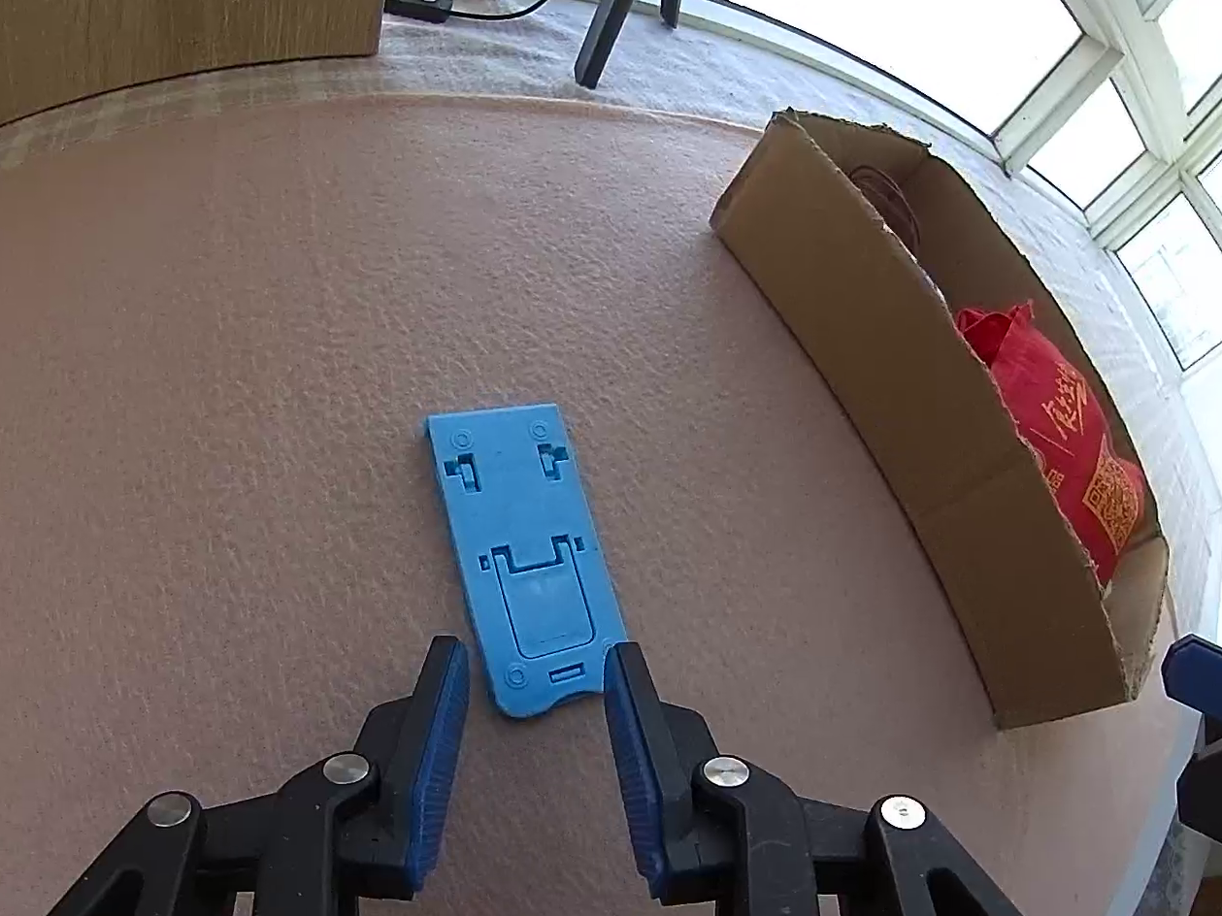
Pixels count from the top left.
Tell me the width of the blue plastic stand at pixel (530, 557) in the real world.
3.5 centimeters
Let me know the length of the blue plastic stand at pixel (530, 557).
7.4 centimeters
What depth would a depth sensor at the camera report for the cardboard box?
15.9 centimeters
